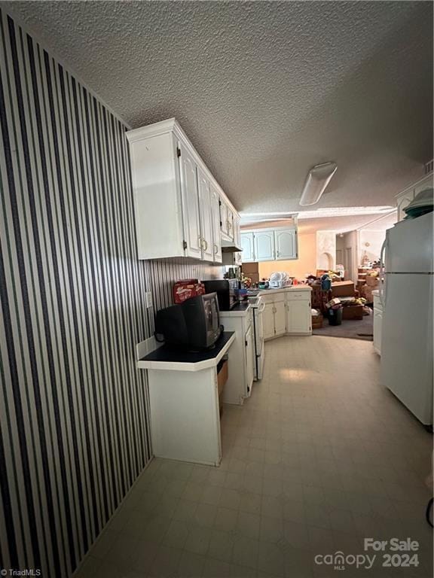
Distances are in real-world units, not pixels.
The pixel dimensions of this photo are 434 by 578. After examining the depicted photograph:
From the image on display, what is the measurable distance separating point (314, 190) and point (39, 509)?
129 inches

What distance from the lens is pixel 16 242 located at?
2.65ft

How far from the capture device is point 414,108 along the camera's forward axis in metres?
1.45

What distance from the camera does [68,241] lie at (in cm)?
101

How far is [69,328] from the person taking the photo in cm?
100

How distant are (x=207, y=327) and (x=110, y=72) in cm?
146

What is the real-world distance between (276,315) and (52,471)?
12.4ft

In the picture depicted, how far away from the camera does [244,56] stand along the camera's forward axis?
40.2 inches

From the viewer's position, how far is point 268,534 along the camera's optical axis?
1088 millimetres

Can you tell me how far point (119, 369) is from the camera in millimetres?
1303

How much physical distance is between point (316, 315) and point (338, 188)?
8.76 feet

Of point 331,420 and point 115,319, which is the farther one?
point 331,420

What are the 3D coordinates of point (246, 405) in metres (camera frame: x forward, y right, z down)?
(2.16, 0.29, 1.14)

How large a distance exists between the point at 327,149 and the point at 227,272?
238cm

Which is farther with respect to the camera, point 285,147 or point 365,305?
point 365,305

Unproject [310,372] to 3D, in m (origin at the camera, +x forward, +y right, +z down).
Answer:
(2.76, 1.16, 1.05)

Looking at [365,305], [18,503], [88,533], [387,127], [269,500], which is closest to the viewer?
[18,503]

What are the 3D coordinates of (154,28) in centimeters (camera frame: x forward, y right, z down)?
(89, -25, -104)

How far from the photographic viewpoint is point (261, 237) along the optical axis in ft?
15.8

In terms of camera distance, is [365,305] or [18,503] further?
[365,305]

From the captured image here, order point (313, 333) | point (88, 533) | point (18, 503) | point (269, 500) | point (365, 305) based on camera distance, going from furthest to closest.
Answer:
1. point (365, 305)
2. point (313, 333)
3. point (269, 500)
4. point (88, 533)
5. point (18, 503)

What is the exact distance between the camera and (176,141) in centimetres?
140

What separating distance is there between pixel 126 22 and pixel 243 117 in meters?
0.80
